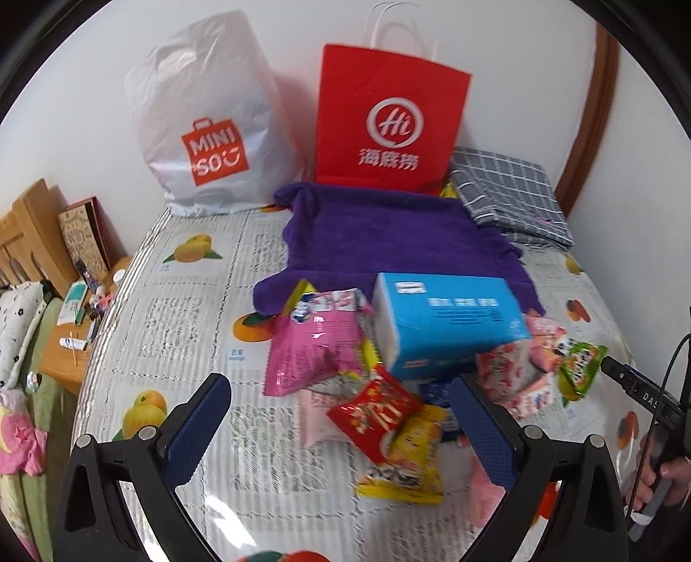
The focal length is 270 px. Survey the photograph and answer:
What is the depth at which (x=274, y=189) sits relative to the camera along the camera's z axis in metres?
0.379

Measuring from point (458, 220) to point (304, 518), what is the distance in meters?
0.463

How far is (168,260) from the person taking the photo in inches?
12.11

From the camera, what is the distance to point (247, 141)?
0.302 metres

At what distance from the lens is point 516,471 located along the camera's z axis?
0.172 ft

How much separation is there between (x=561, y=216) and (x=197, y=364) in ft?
2.487

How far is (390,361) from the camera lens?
8.60 inches

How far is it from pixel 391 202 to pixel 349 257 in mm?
153

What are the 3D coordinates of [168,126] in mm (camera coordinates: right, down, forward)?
(-238, -241, 251)

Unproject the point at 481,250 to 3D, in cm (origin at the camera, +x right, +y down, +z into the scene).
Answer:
(22.8, -8.0, 38.1)

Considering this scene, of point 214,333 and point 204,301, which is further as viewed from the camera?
point 204,301

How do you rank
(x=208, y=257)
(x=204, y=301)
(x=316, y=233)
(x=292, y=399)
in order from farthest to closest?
(x=316, y=233)
(x=208, y=257)
(x=204, y=301)
(x=292, y=399)

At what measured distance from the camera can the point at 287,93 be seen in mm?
363

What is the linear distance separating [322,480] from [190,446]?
144 millimetres

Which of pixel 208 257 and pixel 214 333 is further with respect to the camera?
pixel 208 257

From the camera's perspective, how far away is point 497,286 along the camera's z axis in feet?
0.829

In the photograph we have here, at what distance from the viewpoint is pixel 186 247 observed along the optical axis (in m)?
0.328

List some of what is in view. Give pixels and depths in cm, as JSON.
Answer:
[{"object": "blue box", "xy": [445, 324], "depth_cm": 21.4}, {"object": "purple towel", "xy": [388, 233], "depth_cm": 38.1}, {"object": "snack packets", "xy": [379, 411], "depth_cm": 18.1}]
